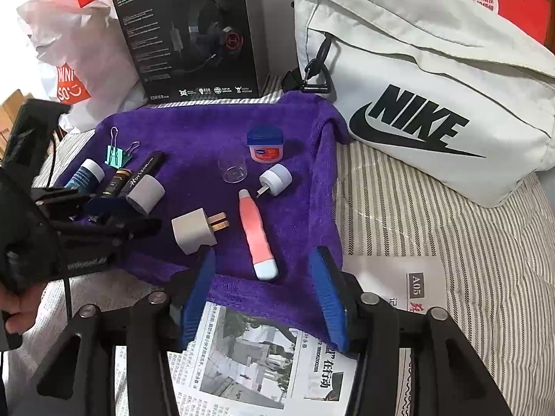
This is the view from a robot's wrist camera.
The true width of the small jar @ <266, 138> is 3.5 cm.
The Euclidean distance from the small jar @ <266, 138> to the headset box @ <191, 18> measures 21.7 cm.
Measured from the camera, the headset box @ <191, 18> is 26.7 cm away.
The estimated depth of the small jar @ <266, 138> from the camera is 23.2 cm.
